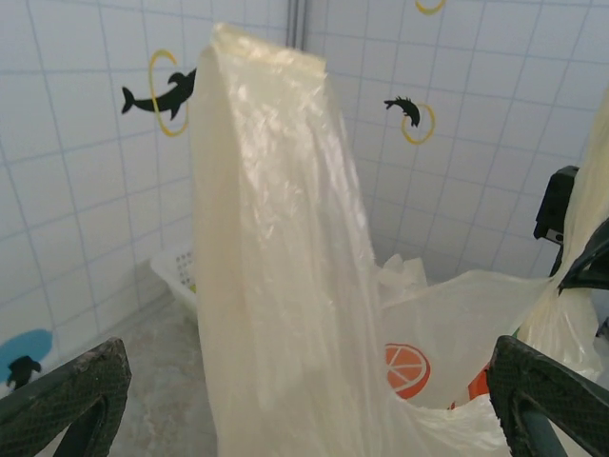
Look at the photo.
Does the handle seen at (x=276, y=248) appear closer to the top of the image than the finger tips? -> Yes.
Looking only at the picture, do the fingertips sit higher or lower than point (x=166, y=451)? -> Higher.
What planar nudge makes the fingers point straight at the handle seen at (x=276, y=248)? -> Left: 0.4 inches, up: 0.3 inches.
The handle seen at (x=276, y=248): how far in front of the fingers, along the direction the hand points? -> 1.7 inches.
